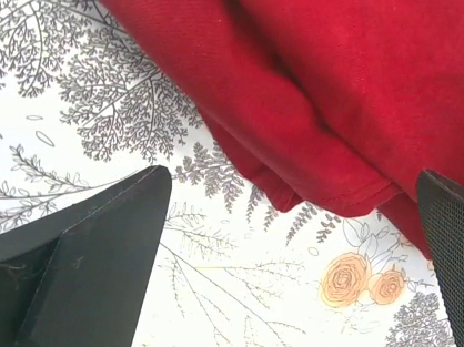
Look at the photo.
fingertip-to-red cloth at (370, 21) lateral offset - 34 mm to the right
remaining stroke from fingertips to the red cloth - 74 mm
